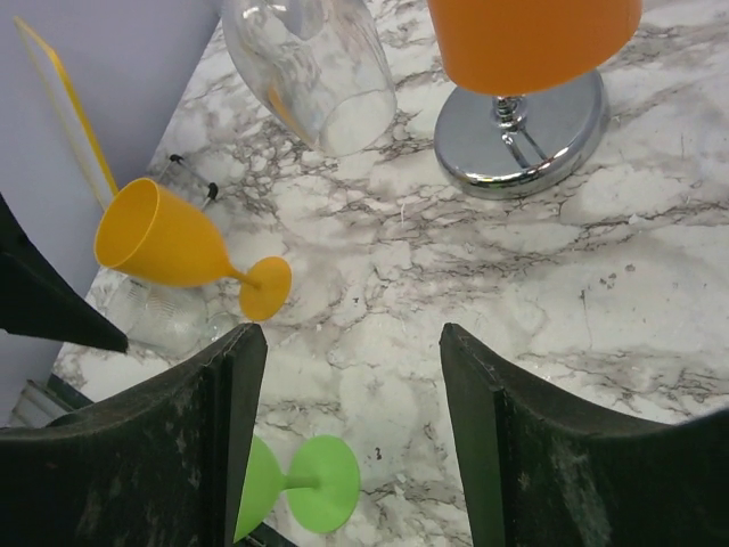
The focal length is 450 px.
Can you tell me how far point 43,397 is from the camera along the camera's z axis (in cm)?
66.2

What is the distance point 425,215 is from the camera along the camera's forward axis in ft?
1.36

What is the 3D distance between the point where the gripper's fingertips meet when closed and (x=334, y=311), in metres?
0.28

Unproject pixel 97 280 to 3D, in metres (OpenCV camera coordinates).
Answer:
(-0.431, 0.007, 0.705)

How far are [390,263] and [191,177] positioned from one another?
40.0 centimetres

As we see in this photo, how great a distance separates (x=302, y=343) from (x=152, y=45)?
675 millimetres

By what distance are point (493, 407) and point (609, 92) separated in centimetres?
37.2

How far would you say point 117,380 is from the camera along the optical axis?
578mm

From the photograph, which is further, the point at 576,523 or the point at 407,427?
the point at 407,427

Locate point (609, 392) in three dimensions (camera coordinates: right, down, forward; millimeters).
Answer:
(157, 75, 287)

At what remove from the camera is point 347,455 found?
0.37 meters

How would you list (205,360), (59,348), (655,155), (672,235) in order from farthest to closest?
(59,348)
(655,155)
(672,235)
(205,360)

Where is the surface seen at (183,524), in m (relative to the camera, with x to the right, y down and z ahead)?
(-0.035, 0.048, 0.085)

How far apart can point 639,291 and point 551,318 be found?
59 mm

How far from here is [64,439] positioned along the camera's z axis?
0.06m

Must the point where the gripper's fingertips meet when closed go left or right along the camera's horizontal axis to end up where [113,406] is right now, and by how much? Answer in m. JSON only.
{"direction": "left", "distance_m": 0.041}

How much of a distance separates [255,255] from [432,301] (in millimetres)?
238

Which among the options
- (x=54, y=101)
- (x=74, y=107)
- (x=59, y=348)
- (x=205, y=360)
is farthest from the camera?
(x=59, y=348)

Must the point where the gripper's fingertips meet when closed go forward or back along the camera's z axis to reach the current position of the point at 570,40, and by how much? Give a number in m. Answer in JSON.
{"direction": "forward", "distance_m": 0.019}

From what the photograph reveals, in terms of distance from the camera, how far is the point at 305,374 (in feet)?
1.38

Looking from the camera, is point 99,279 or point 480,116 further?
point 99,279

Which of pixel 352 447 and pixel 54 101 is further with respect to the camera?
pixel 54 101

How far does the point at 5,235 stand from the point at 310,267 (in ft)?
0.89

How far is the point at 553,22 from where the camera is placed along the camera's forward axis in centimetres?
16.2

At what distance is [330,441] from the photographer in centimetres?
37.9

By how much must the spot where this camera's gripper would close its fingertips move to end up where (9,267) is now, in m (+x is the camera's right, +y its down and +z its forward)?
(-0.185, -0.025, 0.086)

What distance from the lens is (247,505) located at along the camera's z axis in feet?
0.85
